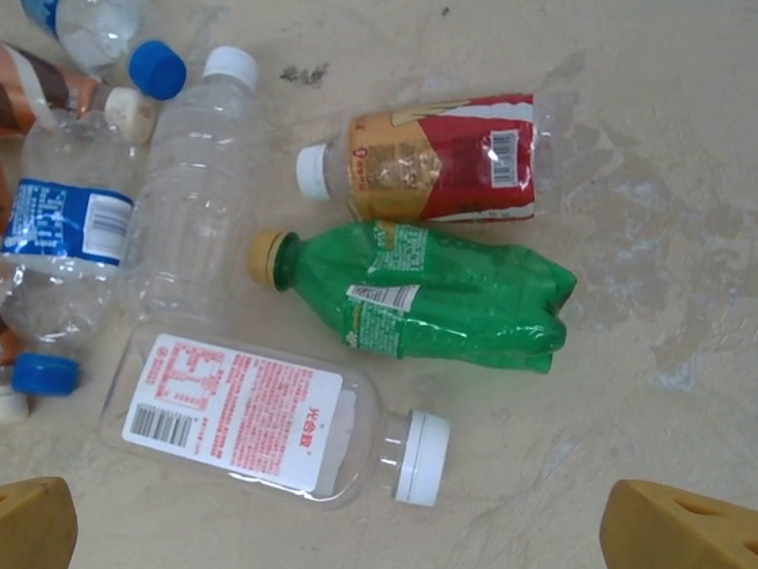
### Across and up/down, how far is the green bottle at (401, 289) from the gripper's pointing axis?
2.8 centimeters right and 2.8 centimeters down.

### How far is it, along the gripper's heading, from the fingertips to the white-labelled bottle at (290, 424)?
Roughly 11.5 centimeters.

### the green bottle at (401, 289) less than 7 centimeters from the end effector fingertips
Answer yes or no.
No.

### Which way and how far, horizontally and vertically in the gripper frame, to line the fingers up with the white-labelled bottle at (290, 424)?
2.1 centimeters left and 7.5 centimeters down.

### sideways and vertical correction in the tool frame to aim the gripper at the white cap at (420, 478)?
3.4 centimeters right and 9.0 centimeters down.

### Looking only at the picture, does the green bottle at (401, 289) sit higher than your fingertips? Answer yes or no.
Yes.

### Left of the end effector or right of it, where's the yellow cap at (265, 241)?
Left.

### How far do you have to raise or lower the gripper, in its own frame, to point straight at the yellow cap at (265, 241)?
2.0 centimeters down.

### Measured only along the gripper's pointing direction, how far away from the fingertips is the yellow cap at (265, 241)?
Roughly 19.6 centimeters.

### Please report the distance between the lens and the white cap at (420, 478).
Roughly 22.3 centimeters.

